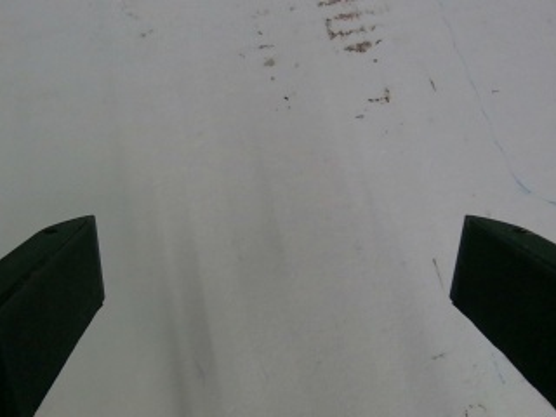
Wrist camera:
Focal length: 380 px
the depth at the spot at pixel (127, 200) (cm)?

17 cm

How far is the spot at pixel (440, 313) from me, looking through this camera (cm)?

19 cm

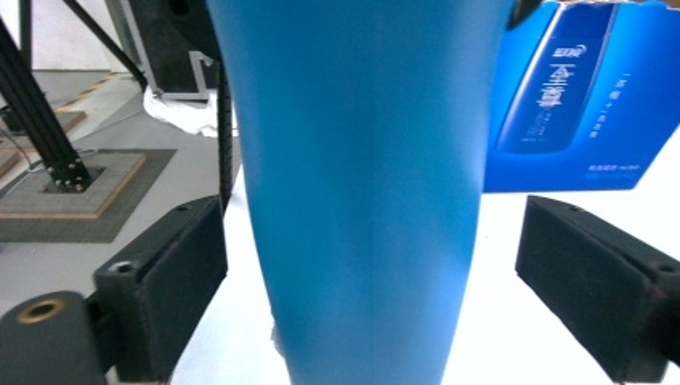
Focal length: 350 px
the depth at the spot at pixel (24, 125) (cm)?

126 cm

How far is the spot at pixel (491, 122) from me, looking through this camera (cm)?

28 cm

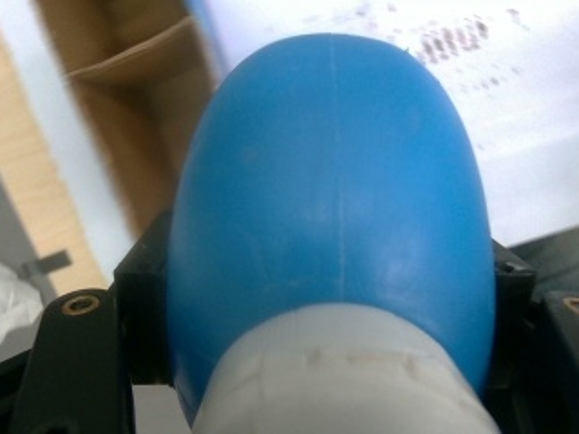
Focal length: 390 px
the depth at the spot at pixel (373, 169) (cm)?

7 cm

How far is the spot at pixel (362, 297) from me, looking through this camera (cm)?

6 cm

